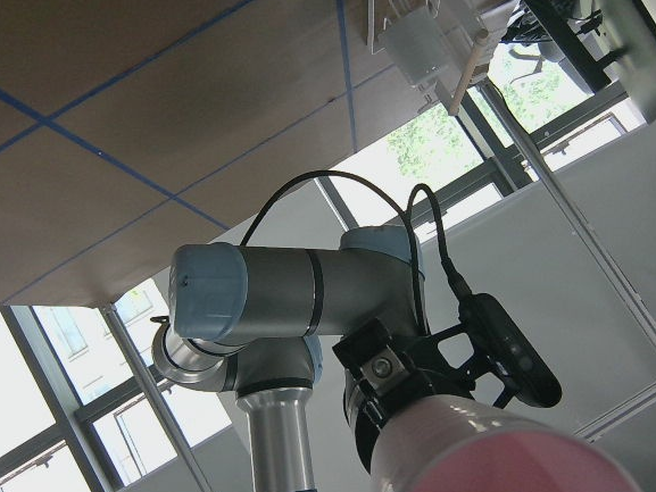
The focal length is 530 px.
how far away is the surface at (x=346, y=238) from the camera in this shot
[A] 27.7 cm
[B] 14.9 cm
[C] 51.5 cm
C
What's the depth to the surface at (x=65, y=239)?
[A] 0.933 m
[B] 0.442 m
A
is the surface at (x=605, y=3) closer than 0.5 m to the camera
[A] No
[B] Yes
A
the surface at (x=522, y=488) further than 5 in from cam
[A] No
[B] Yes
B
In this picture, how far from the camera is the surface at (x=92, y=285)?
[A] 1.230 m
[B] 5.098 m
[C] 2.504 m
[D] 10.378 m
A
